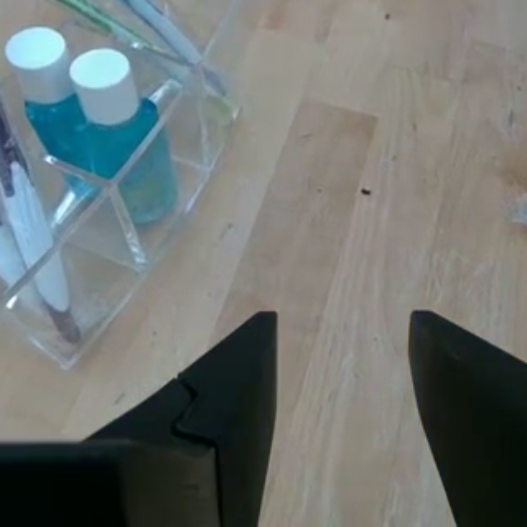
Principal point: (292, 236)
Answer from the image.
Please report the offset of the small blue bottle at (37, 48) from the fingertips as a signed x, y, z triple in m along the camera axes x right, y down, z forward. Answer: [-0.107, -0.090, 0.092]
